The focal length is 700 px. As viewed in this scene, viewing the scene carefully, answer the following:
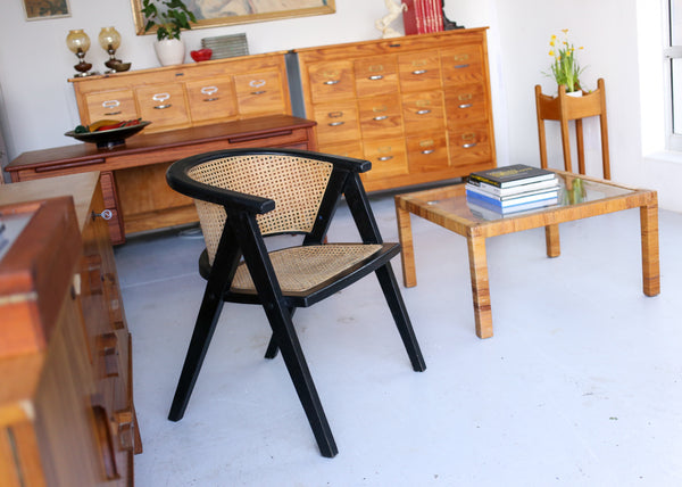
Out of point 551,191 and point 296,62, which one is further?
point 296,62

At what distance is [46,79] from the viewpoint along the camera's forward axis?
15.7ft

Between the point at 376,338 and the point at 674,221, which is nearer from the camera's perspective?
the point at 376,338

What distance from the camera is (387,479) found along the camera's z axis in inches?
64.8

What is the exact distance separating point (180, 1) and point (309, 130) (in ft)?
5.56

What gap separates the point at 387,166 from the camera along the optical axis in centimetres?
479

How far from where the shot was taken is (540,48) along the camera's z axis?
15.7 ft

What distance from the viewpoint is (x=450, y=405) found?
195cm

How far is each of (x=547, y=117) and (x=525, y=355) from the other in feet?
8.16

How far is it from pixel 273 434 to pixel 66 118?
3680 millimetres

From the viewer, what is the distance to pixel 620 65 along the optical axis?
3967mm

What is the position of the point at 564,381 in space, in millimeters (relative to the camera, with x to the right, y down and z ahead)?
(635, 393, 1992)

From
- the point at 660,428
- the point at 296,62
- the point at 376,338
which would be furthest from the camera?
the point at 296,62

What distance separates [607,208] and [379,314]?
3.02 ft

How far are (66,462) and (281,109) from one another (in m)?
4.00

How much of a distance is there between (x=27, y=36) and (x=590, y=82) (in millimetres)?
3689

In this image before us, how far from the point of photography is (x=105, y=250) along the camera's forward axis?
6.16 ft

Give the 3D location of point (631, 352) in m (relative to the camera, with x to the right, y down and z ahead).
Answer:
(0.88, 0.33, 2.12)

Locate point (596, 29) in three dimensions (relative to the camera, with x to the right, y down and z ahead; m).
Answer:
(1.51, -1.26, 4.13)

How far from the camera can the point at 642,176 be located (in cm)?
388

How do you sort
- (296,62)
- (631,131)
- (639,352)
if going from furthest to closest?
1. (296,62)
2. (631,131)
3. (639,352)

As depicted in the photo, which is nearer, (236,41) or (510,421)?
(510,421)

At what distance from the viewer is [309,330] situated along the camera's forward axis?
265cm
